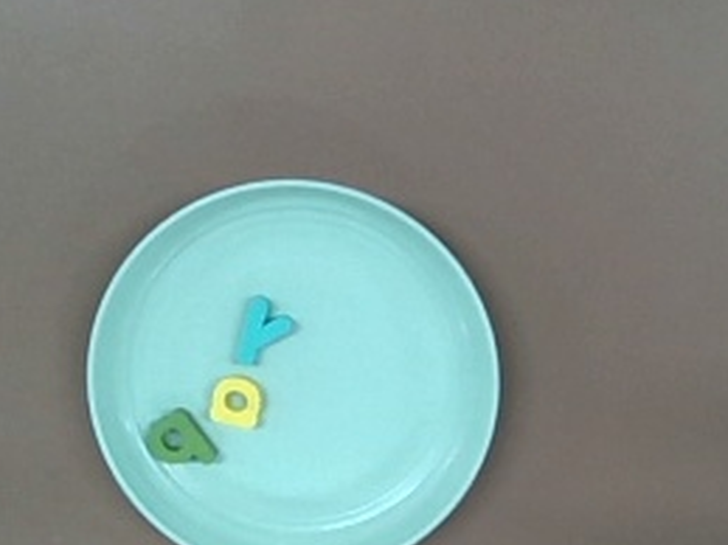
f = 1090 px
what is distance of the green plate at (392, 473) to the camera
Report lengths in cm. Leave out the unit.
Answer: 54.7
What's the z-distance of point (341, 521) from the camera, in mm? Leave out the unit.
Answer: 550
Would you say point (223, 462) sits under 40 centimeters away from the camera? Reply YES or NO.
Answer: NO
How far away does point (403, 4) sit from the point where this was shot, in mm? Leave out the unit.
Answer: 519
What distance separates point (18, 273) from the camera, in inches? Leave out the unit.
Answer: 21.7
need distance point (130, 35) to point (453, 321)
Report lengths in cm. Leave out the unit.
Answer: 20.8
